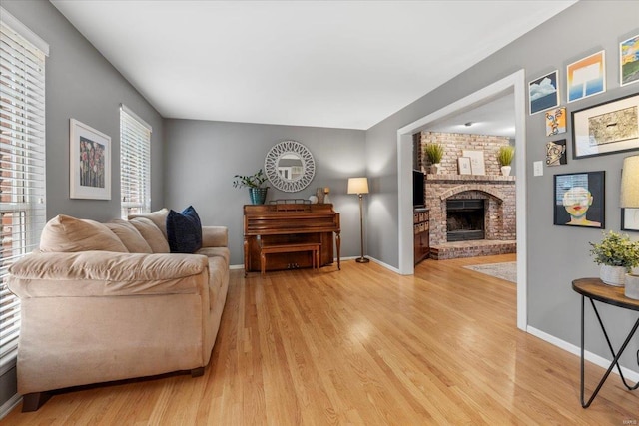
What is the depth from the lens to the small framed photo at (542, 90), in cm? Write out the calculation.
Edge pixels: (557, 71), (529, 114)
Real size across the view ~ 38.1 cm
Size in the image = sqrt((557 - 529)**2 + (114 - 71)**2) = 51 px
Focal length ~ 280 px
Distance from the camera = focal length * real size / size in the image = 280 * 38.1 / 51 = 209.2 cm
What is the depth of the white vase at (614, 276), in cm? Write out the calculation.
Edge pixels: (599, 273), (626, 273)
Real size across the view ~ 14.2 cm
Size in the image = 626 - 599 = 27 px
Distance from the camera = focal length * real size / size in the image = 280 * 14.2 / 27 = 147.3 cm
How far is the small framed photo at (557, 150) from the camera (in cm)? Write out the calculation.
Edge pixels: (556, 139), (556, 165)
Real size across the view ~ 18.4 cm
Size in the image = 165 - 139 = 26 px
Distance from the camera = focal length * real size / size in the image = 280 * 18.4 / 26 = 198.2 cm
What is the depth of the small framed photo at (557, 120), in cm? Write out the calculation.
Edge pixels: (555, 108), (555, 135)
Real size across the view ~ 19.1 cm
Size in the image = 135 - 108 = 27 px
Distance from the camera = focal length * real size / size in the image = 280 * 19.1 / 27 = 198.1 cm
